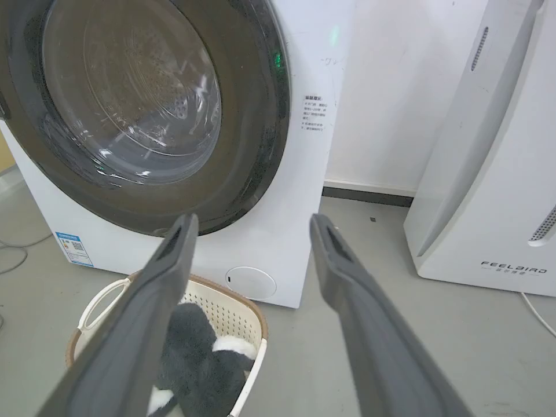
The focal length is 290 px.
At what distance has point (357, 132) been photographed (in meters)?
0.91

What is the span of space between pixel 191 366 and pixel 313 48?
0.50 meters

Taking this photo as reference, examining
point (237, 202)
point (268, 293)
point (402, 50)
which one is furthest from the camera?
point (402, 50)

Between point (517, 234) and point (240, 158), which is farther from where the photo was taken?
point (517, 234)

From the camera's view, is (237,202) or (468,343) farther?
(468,343)

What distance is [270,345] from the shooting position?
2.001ft

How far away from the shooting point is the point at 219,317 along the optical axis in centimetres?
57.2

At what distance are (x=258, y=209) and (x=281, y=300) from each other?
0.833 feet

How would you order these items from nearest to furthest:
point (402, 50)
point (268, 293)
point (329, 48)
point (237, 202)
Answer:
point (329, 48) < point (237, 202) < point (268, 293) < point (402, 50)

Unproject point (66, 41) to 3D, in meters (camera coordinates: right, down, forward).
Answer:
(-0.323, -0.257, 0.394)

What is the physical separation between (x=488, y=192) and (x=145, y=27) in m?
0.67

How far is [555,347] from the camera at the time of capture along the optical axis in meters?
0.64

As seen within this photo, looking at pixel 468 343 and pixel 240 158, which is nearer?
pixel 240 158

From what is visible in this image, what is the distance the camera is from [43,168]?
0.47 m

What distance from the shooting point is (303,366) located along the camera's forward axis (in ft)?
1.91

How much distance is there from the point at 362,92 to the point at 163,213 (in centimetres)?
66.2

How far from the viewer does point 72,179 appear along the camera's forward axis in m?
0.48

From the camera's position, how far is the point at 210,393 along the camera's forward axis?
1.444 ft

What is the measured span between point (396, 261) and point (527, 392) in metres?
0.37

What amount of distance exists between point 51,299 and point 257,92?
2.344 ft

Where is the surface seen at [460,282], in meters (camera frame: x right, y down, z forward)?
(0.460, 0.189, 0.764)

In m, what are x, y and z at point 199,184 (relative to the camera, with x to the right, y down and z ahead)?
(-0.127, -0.039, 0.452)

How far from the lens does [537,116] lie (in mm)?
489
